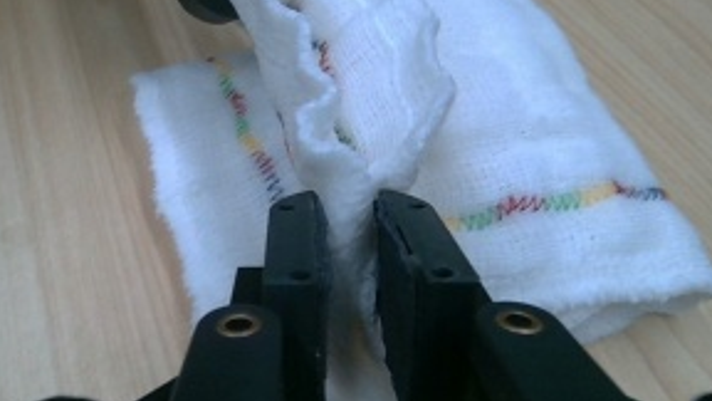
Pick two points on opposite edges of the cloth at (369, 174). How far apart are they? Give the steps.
True size ≈ 12.2 cm
Edges: (186, 280), (574, 57)
Size in the image = √((574 - 186)² + (280 - 57)²) = 448 px
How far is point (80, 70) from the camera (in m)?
0.19
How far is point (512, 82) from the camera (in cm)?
13.8
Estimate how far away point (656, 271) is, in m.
0.13
